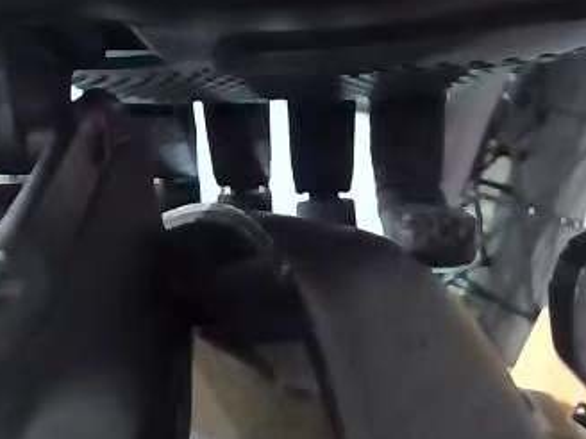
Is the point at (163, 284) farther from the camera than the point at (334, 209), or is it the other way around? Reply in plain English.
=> Of the point at (163, 284) and the point at (334, 209), the one farther from the camera is the point at (334, 209).
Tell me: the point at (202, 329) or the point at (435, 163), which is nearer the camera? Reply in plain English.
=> The point at (202, 329) and the point at (435, 163) differ in depth, and the closer of them is the point at (202, 329).
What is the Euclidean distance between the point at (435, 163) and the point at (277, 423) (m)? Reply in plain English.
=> A straight line from the point at (435, 163) to the point at (277, 423) would be 0.071m long.
